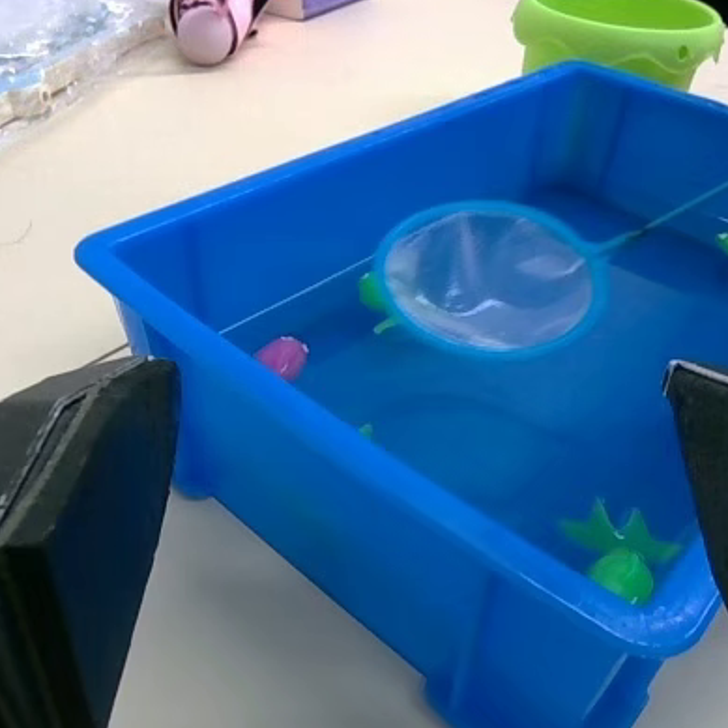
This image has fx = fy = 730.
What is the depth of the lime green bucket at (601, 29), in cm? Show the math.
True size ≈ 11.9 cm
Endpoints: (513, 20), (721, 43)
Apparent size = √((721 − 513)² + (43 − 20)²) = 209 px
Distance = focal length × true size ÷ apparent size = 730 × 11.9 ÷ 209 = 41.6 cm
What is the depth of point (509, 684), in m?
0.174
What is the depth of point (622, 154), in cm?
38.3
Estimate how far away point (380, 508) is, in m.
0.171
